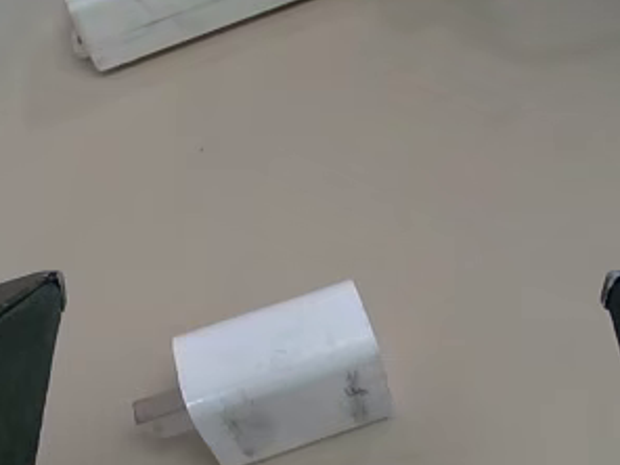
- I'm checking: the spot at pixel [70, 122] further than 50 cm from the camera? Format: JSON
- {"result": false}
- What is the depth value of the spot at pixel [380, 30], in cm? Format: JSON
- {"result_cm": 30}
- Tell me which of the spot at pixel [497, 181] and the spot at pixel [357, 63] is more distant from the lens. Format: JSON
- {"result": "spot at pixel [357, 63]"}
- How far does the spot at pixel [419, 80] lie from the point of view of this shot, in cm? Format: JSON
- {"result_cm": 28}
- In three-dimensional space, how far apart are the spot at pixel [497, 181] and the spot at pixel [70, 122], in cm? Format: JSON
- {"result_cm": 16}
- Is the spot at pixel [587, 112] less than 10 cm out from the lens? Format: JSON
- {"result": false}
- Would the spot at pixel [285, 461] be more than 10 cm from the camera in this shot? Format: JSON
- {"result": true}
